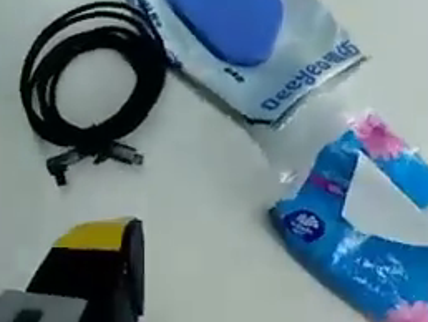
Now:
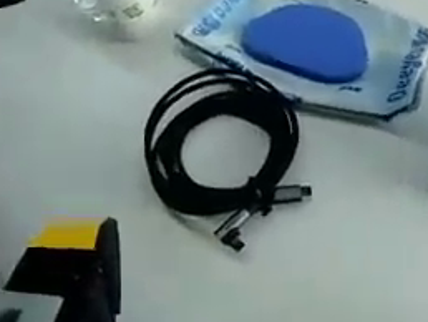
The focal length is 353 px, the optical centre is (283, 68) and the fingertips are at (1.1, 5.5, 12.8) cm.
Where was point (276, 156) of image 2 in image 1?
[127, 113]
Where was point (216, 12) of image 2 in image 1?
out of view
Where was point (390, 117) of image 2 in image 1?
[254, 122]
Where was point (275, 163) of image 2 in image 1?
[124, 119]
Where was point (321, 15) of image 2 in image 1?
out of view
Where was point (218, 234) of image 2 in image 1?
[49, 163]
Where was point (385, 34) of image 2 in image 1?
[306, 32]
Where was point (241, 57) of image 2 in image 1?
out of view
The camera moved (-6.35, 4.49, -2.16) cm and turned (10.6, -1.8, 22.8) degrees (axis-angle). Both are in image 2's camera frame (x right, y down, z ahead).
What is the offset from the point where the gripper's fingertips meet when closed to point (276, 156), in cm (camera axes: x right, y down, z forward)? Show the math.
In image 1: (127, 113)
Lens distortion: too large to triangulate
Depth by eye ≈ 21.7 cm
Right of the camera ≈ -0.5 cm
Down from the camera ≈ 5.6 cm
From the fingertips = (right, down, depth) − fingertips = (-0.5, 5.6, 21.7) − (1.1, 5.5, 12.8) = (-1.6, 0.1, 8.9) cm
Between the fingers? no
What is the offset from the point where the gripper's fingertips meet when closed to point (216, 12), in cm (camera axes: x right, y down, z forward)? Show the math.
In image 1: out of view, so can't triangulate
Depth by eye ≈ 33.4 cm
Right of the camera ≈ -6.5 cm
Down from the camera ≈ -5.4 cm
From the fingertips = (right, down, depth) − fingertips = (-6.5, -5.4, 33.4) − (1.1, 5.5, 12.8) = (-7.6, -10.9, 20.6) cm
Between the fingers? no
